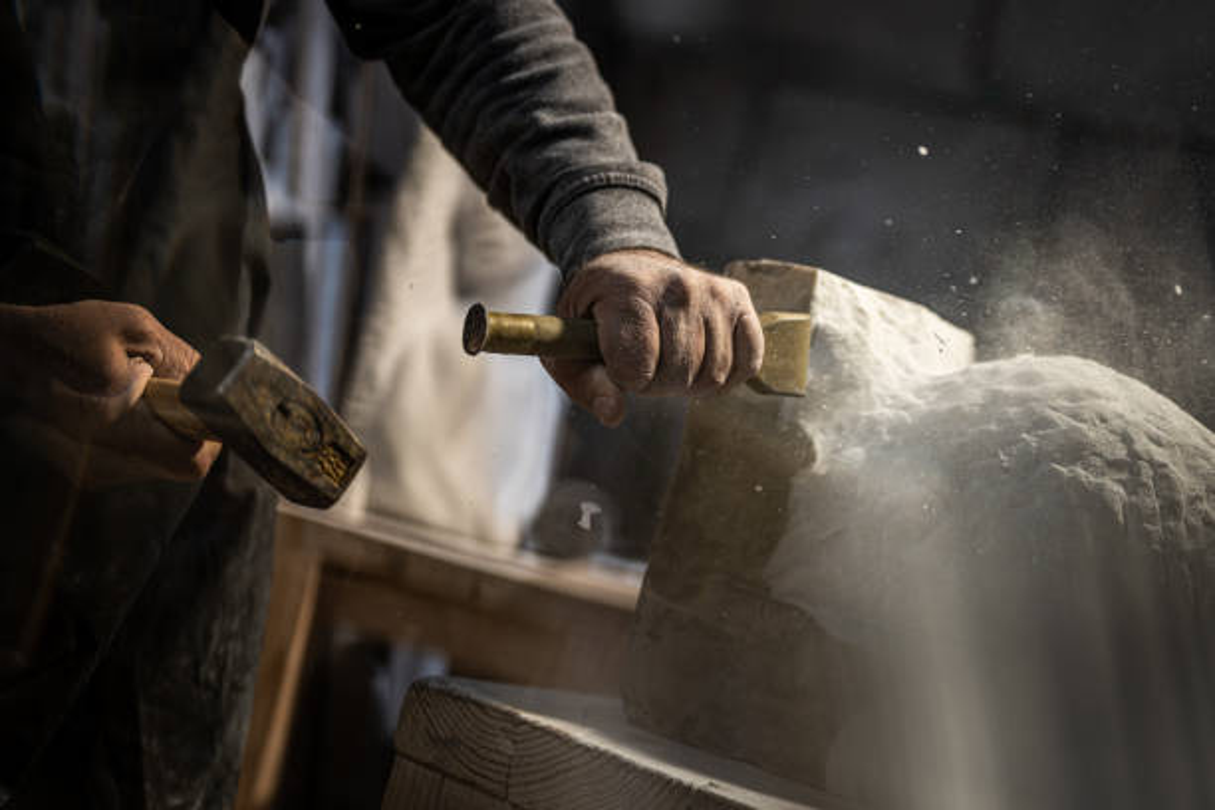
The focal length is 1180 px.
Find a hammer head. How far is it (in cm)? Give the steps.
Pixel: (272, 421)
Opposite edges: (203, 358), (346, 487)
Size in pixels = sqrt((346 - 203)^2 + (487 - 358)^2) = 193 px
Actual size ≈ 10.2 cm
Depth = focal length * actual size / size in pixels = 1180 * 10.2 / 193 = 62.4 cm
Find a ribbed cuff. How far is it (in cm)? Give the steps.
Pixel: (606, 225)
Opposite edges: (542, 239), (662, 213)
Size in pixels = sqrt((662 - 542)^2 + (239 - 213)^2) = 123 px
Actual size ≈ 8.7 cm
Depth = focal length * actual size / size in pixels = 1180 * 8.7 / 123 = 83.5 cm
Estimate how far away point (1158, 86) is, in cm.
83.7
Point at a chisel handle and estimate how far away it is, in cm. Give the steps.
Pixel: (531, 334)
Opposite edges: (465, 328), (598, 342)
Size in pixels = sqrt((598 - 465)^2 + (342 - 328)^2) = 134 px
Actual size ≈ 8.5 cm
Depth = focal length * actual size / size in pixels = 1180 * 8.5 / 134 = 74.9 cm
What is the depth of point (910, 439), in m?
0.817
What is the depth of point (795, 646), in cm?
82.9
